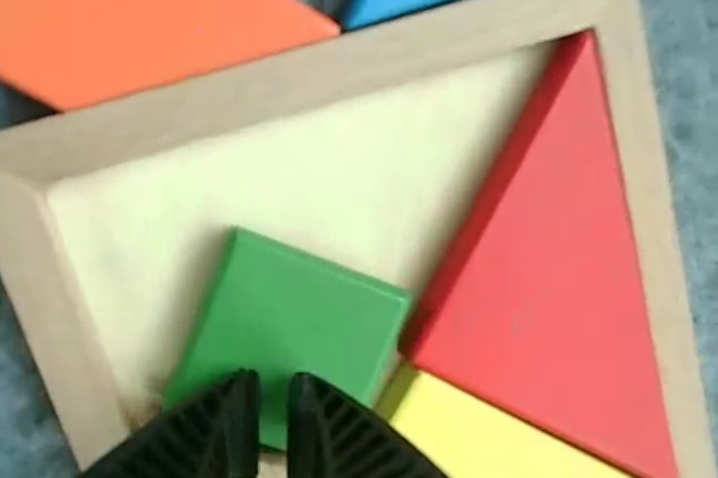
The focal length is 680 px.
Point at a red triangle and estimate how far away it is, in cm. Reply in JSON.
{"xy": [552, 294], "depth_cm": 12.9}
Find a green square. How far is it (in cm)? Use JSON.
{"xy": [291, 323], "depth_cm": 12.1}
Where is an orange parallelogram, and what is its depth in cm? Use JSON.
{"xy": [101, 0], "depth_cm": 10.7}
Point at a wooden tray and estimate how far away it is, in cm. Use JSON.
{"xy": [11, 232], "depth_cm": 11.1}
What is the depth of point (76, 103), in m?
0.109
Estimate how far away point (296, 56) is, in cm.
11.4
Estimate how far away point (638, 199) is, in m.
0.130
